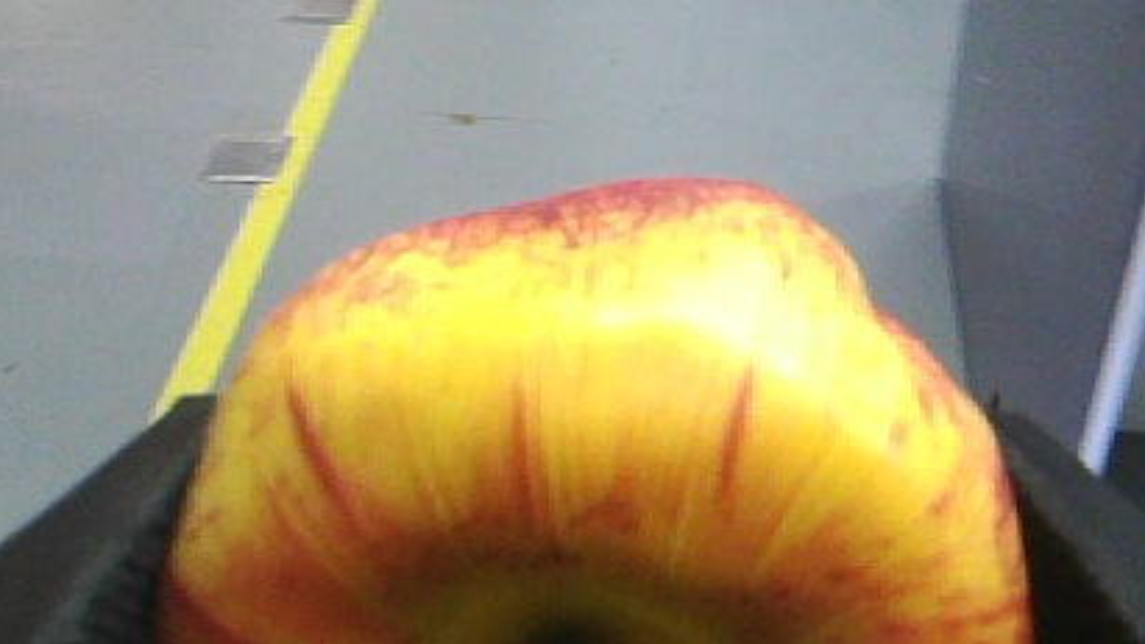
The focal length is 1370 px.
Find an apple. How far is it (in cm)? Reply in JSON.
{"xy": [594, 550], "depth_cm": 8.7}
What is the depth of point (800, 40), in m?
2.32
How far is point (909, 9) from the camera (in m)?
2.39
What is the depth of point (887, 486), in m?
0.09
